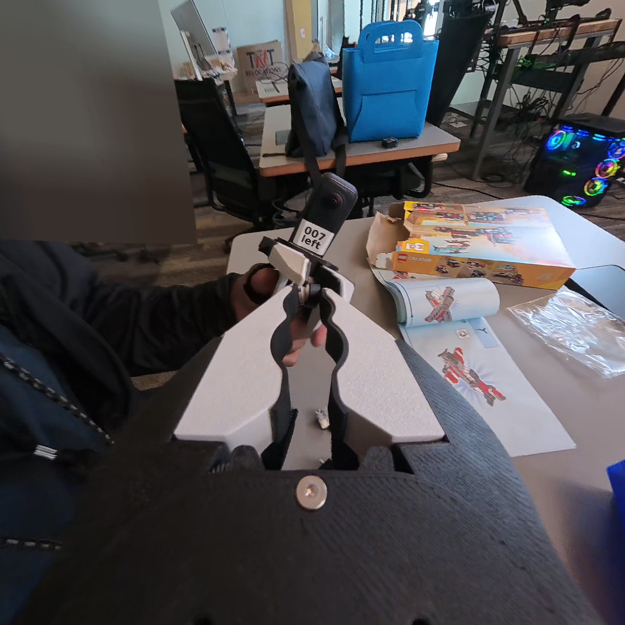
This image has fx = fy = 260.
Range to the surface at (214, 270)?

About 72.4 inches.

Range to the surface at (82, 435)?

About 9.4 inches.

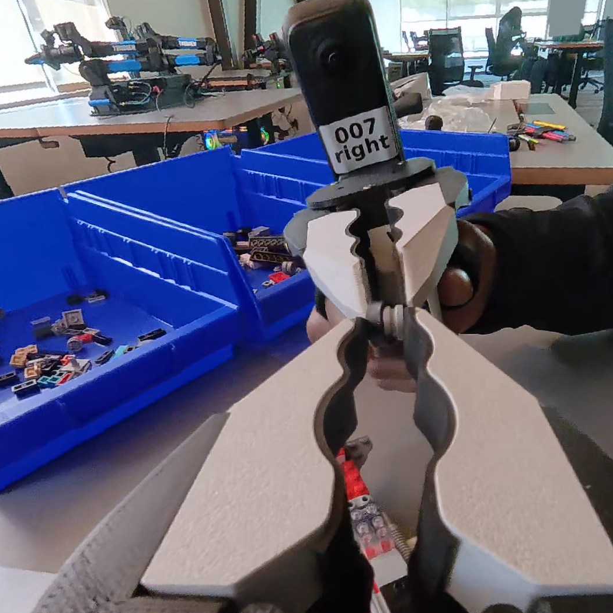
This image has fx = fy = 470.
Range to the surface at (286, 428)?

About 3.5 inches.

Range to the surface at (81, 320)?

About 19.4 inches.

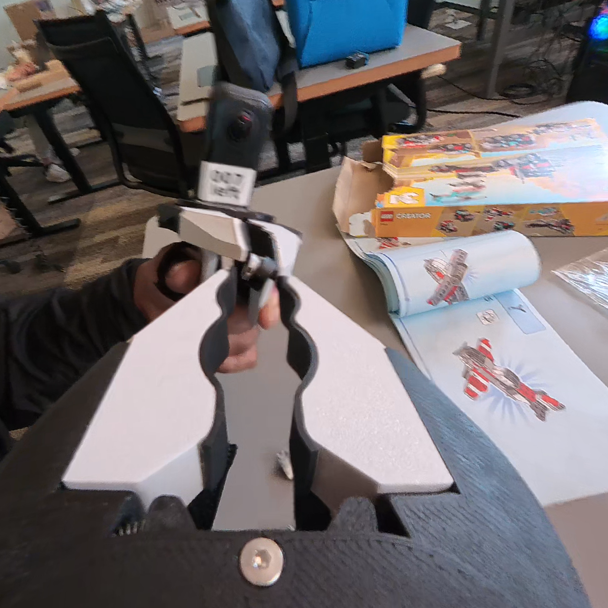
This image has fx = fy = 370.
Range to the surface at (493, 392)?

About 12.9 inches.

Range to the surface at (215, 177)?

About 10.9 inches.

